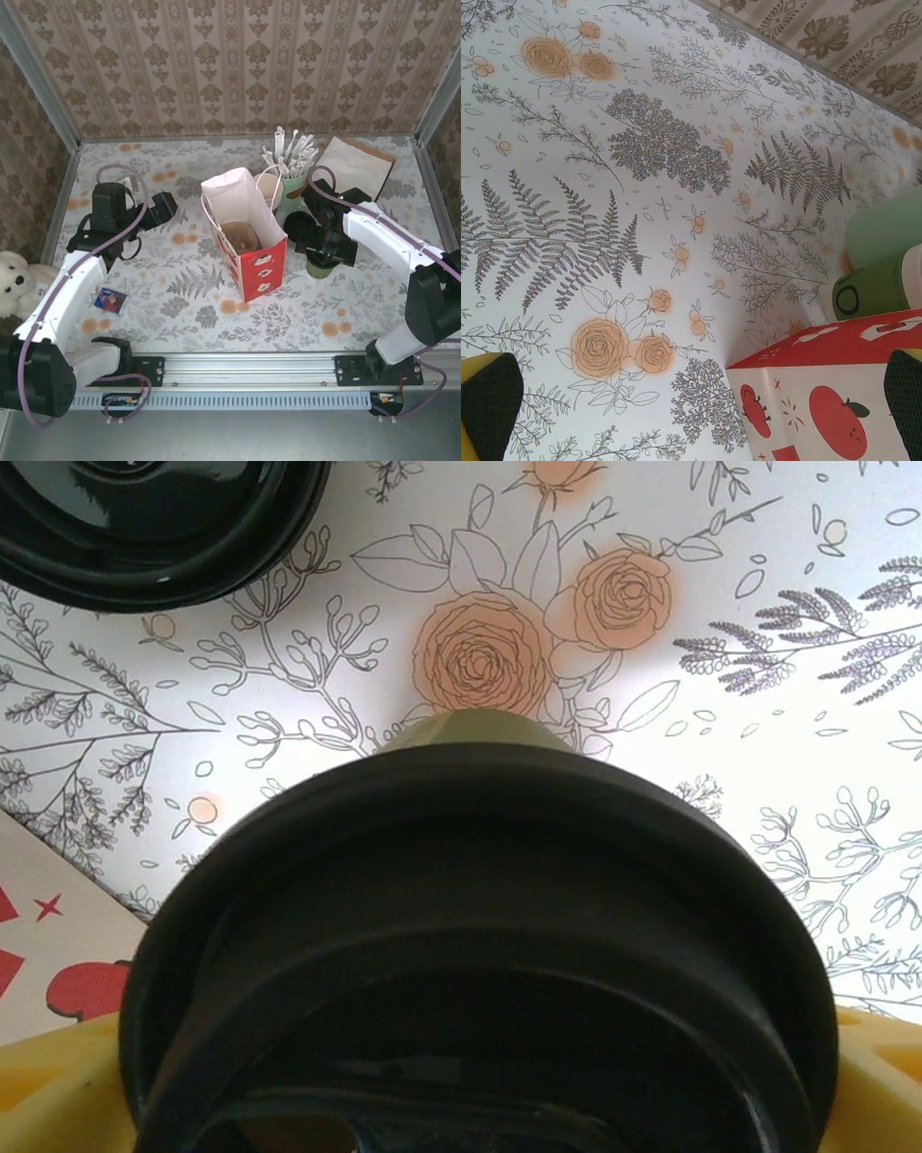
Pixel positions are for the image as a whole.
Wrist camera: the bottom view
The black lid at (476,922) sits 4.8 centimeters from the gripper's fingertips.
